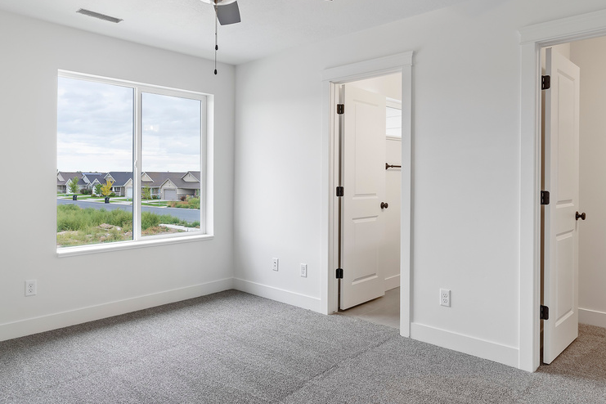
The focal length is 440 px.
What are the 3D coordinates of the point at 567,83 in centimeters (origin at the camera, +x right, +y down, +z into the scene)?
(188, -84, 308)

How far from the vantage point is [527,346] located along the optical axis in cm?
284

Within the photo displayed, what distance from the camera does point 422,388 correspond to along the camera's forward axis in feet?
8.64

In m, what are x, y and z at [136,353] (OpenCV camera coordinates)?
(-1.16, 1.05, 3.15)

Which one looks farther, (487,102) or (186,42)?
(186,42)

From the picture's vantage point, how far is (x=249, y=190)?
476 centimetres

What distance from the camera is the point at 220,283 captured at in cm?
484

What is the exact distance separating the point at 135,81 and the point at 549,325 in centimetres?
388

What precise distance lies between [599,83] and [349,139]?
2.16 meters

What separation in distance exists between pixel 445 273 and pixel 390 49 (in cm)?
178

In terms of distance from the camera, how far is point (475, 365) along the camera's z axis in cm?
292

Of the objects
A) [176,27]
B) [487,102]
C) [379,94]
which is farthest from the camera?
[379,94]

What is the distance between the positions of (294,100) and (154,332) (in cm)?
238

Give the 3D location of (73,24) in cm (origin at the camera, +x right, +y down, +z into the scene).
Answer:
(-186, -144, 353)

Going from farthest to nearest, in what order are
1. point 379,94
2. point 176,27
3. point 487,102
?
point 379,94
point 176,27
point 487,102

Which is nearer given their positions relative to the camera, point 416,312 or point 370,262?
point 416,312

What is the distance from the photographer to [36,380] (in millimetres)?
2738

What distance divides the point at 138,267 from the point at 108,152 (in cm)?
110

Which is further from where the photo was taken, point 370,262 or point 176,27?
point 370,262

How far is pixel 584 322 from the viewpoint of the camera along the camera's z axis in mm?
3809

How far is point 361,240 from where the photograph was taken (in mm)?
4302

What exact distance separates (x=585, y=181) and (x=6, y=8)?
15.8 ft

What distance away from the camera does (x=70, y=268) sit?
12.3 ft
